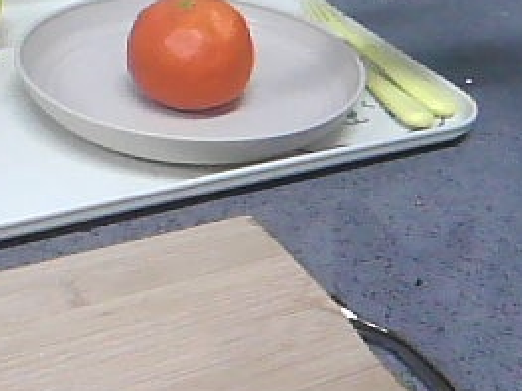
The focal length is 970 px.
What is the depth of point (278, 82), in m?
0.61
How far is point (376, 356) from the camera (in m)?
0.40
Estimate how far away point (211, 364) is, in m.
0.37
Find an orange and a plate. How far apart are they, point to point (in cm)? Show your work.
Orange: at (189, 48), depth ~ 51.9 cm
Plate: at (298, 98), depth ~ 59.2 cm
Offset in the image plane ~ 6.2 cm
Depth offset = 59.2 - 51.9 = 7.3 cm
Distance = sqrt(offset in the image plane**2 + depth offset**2) = sqrt(6.2**2 + 7.3**2) = 9.6 cm
